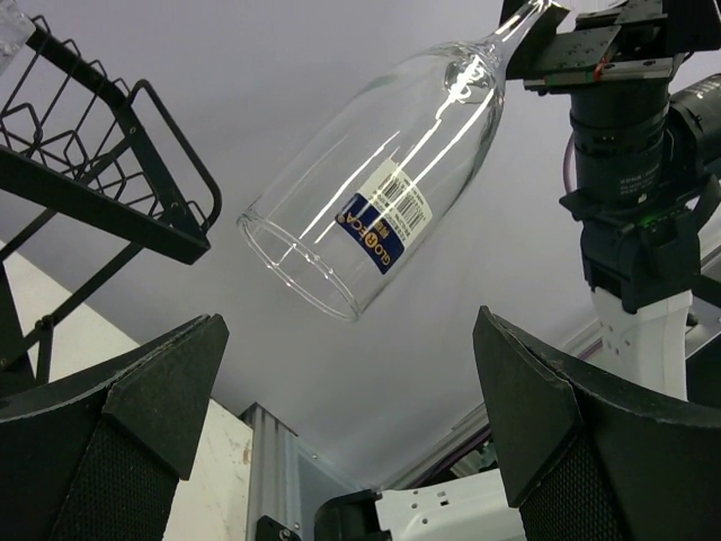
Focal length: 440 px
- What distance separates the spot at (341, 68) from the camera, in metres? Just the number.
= 0.54
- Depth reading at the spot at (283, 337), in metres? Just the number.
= 0.67
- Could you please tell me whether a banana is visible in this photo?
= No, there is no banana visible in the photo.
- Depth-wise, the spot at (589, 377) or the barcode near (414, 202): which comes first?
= spot at (589, 377)
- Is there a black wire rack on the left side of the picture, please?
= Yes, a black wire rack can be seen on the left side.
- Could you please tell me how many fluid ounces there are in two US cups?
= There are 16 US fluid ounces in two US cups.
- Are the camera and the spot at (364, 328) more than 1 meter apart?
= Nope
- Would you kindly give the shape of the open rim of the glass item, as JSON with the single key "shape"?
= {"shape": "round"}
